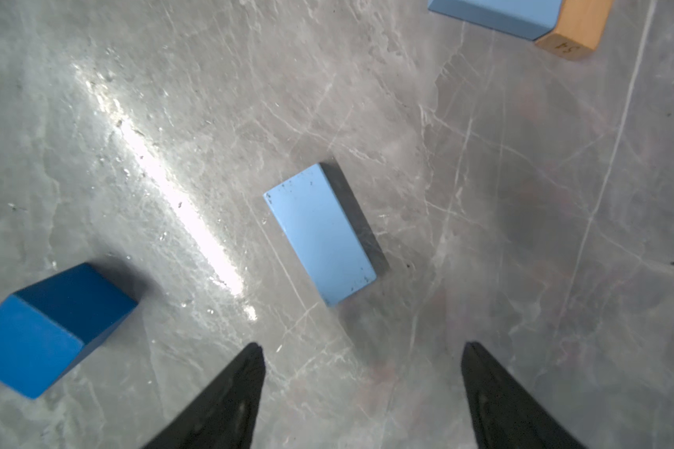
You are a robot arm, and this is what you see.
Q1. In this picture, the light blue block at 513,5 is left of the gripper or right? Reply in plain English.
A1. The light blue block at 513,5 is positioned to the gripper's right.

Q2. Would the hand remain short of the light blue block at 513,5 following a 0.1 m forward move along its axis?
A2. No.

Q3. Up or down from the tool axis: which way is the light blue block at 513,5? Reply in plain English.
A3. To aim directly at the light blue block at 513,5, the end effector must shift, in its own frame, up.

